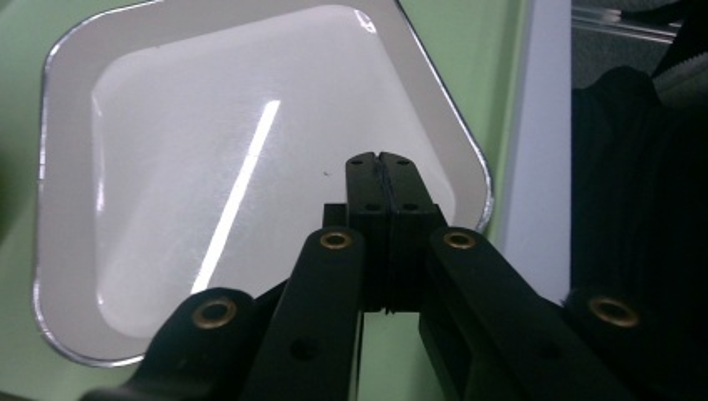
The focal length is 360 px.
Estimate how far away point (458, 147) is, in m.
0.15
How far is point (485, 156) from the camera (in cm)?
14.9
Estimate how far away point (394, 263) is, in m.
0.09
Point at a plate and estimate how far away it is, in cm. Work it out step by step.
Position in the image: (207, 167)
Edge pixels: (38, 218), (432, 64)
Span in the image = sqrt((432 - 38)**2 + (218 - 64)**2) = 423 px
Actual span ~ 17.7 cm
Depth = focal length * actual span / span in the image = 360 * 17.7 / 423 = 15.1 cm
